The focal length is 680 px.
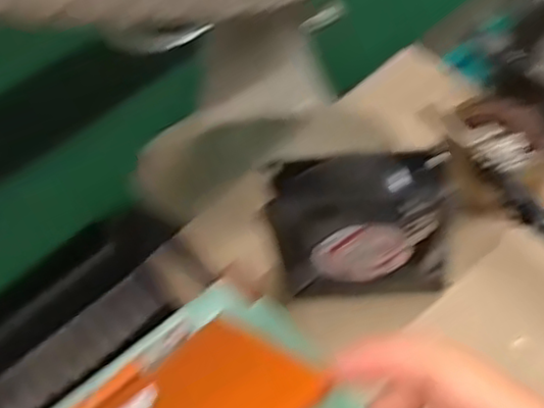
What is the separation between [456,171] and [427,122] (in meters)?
0.048

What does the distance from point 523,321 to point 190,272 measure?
24.9cm

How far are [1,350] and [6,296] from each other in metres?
0.040

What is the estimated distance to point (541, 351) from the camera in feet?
1.507

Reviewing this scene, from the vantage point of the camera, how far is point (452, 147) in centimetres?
48.6

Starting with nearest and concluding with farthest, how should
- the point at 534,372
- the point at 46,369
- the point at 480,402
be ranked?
the point at 480,402
the point at 534,372
the point at 46,369

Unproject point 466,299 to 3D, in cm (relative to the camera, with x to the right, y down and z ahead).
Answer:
(14.4, 7.1, 48.4)

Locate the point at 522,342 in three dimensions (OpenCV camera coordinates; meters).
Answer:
(0.181, 0.100, 0.466)

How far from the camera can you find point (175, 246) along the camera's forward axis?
1.764 feet

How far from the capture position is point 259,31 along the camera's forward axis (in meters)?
0.506

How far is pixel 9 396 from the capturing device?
0.500m

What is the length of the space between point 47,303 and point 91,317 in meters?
0.033

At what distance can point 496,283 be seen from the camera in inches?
18.78

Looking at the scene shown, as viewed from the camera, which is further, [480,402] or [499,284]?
[499,284]

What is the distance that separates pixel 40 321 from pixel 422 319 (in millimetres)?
287

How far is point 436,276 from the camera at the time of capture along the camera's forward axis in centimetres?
47.1

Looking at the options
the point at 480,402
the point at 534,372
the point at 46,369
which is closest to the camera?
the point at 480,402

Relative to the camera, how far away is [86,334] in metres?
0.523

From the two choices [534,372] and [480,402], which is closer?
[480,402]

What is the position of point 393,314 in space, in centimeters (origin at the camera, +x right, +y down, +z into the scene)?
(8.9, 8.1, 48.1)

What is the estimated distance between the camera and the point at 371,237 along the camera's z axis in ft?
1.421

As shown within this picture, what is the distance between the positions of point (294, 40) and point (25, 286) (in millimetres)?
273
